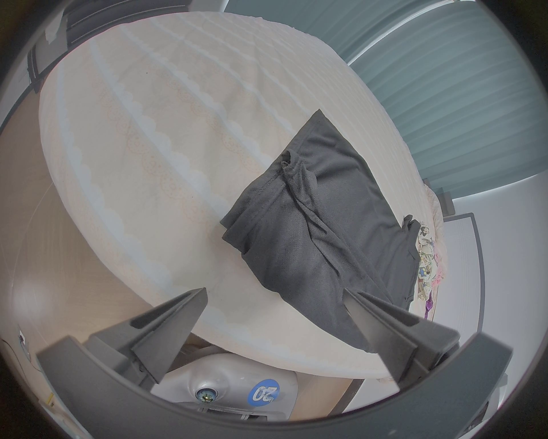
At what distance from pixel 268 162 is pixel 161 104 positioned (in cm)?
14.2

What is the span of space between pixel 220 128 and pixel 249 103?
6.8 centimetres

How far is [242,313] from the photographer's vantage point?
12.1cm

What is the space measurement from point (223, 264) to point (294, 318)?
100 millimetres

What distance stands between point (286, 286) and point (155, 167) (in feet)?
0.549

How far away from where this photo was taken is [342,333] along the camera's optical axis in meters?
0.171

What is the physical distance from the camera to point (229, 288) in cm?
12.0

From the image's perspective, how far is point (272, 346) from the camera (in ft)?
0.415

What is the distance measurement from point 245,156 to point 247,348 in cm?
19.8

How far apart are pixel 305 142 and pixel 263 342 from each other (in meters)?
0.258

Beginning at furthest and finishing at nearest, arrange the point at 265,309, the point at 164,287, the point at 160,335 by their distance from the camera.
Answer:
the point at 265,309
the point at 164,287
the point at 160,335

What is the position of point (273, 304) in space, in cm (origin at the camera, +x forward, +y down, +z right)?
(13.7, 8.5, 0.1)

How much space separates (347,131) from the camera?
0.292m

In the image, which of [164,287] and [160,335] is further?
[164,287]

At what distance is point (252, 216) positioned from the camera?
0.137 metres

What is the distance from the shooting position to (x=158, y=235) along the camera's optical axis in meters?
0.100

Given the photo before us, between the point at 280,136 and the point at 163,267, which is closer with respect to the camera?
the point at 163,267

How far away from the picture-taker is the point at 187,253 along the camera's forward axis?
0.110m

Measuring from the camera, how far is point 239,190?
0.143 m

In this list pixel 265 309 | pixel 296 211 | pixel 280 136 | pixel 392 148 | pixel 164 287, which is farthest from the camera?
pixel 392 148

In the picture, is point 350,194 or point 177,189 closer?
point 177,189

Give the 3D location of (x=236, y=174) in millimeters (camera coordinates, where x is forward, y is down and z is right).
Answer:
(144, -46, -37)

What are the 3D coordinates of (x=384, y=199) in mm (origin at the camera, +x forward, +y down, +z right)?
(302, -50, 269)
